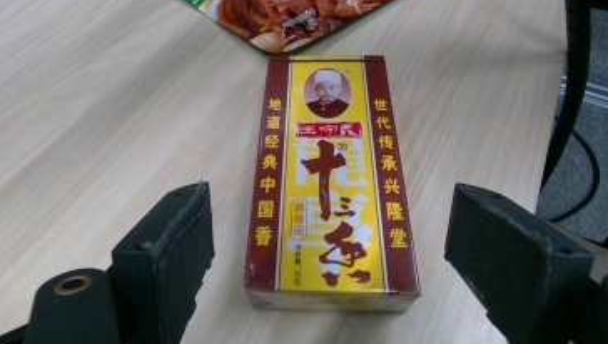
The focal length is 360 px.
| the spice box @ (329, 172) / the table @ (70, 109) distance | 15.3 cm |
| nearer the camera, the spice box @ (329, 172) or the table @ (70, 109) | The spice box |
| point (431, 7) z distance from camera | 24.8 cm |
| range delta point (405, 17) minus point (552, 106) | 4.6 cm |
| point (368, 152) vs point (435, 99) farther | Point (435, 99) |
